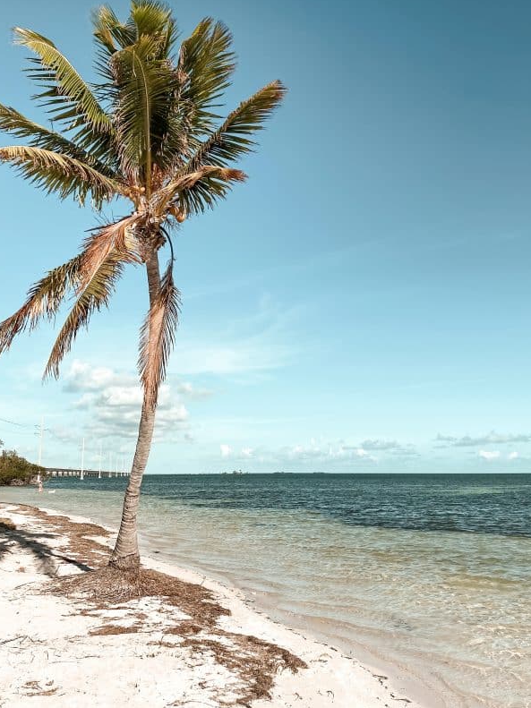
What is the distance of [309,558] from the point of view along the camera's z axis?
19131mm

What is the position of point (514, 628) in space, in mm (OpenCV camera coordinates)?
(4904, 5381, 10939)

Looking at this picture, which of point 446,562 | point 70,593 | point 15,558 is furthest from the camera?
point 446,562

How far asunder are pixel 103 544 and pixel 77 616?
33.1ft

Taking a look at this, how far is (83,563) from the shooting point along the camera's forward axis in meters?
14.5

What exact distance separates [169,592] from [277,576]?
541 cm

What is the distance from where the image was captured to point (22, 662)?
709cm

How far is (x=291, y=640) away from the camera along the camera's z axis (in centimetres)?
948

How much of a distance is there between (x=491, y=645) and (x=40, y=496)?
61.1 metres

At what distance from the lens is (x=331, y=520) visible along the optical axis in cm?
3544

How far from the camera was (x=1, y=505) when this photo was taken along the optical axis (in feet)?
118

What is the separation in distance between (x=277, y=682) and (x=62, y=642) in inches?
120

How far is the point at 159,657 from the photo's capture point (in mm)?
7556

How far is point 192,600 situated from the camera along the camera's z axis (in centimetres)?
1120

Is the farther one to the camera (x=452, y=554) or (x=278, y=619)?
(x=452, y=554)

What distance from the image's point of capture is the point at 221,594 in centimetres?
1276

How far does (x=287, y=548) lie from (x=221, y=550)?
256 cm

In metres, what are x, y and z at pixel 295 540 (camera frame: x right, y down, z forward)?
(1.36, 8.05, 24.45)

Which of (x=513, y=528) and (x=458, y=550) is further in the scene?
(x=513, y=528)

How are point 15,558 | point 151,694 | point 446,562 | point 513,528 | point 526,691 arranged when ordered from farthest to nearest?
point 513,528
point 446,562
point 15,558
point 526,691
point 151,694

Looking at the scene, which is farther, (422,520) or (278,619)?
(422,520)

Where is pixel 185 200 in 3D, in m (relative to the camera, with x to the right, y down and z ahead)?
(-1.69, -3.30, 11.66)

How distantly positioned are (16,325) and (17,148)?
3.27 meters
